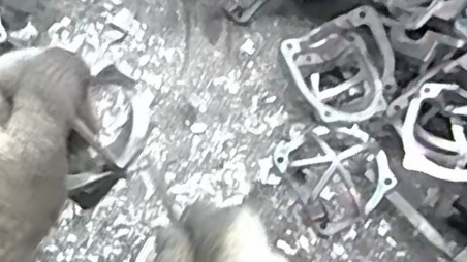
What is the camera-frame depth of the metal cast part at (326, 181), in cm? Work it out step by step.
Edges: (310, 128), (363, 221)
True size across the line of sight ≈ 8.6 cm
Size in pixels = √((363 - 310)² + (221 - 128)²) = 107 px
Focal length ≈ 620 px
Depth = focal length × true size / size in pixels = 620 × 8.6 / 107 = 49.8 cm
